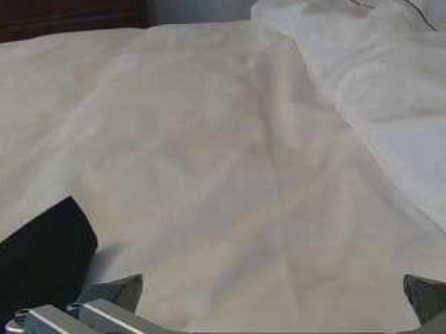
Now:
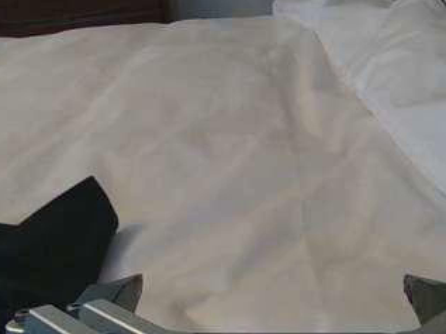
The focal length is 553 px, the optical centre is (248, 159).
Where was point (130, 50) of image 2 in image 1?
[107, 57]
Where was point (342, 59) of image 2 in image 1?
[321, 69]
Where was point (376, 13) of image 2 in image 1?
[354, 22]
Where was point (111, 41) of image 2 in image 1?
[88, 48]
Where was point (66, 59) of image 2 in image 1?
[42, 67]
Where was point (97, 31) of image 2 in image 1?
[74, 37]
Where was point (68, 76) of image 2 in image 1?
[44, 86]
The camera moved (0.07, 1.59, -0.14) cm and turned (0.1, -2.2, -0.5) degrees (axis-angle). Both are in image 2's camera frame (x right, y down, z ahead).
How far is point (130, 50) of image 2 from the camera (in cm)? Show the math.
Same point in image 1: (107, 57)
Lens distortion: small
Without the rotation = (107, 57) rotated by (-0.1, 2.2, 0.5) degrees = (130, 58)
Shift in y = 58 - 50 = 8 px, too small to triangulate
Depth: about 112.9 cm
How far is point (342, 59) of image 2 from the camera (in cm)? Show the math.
Same point in image 1: (321, 69)
Lens distortion: small
Without the rotation = (321, 69) rotated by (-0.1, 2.2, 0.5) degrees = (343, 70)
Shift in y = 70 - 59 = 11 px
Pixels from centre = 70 - 159 = -89 px
Depth = (focal length * move down - pixels from centre * move ahead) / shift = (553 * 1.59 - (-89) * (-0.14)) / 11 = (879.27 - 12.46) / 11 = 866.81 / 11 = 78.8 cm
